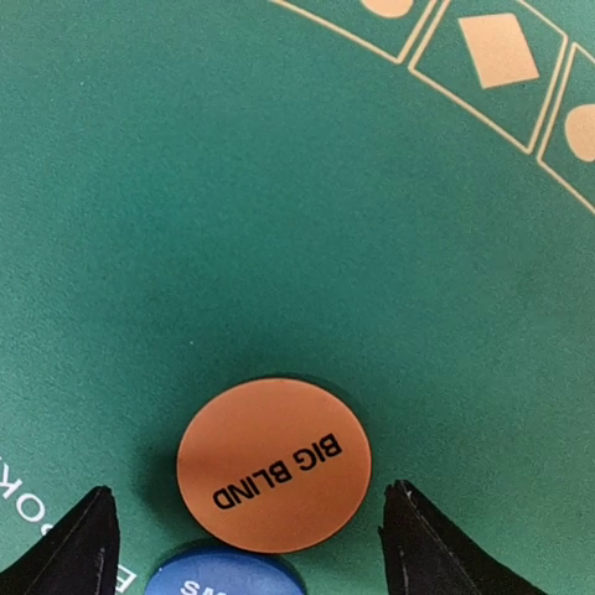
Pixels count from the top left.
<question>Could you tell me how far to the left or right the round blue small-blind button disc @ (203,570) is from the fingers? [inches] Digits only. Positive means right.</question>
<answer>-0.5</answer>
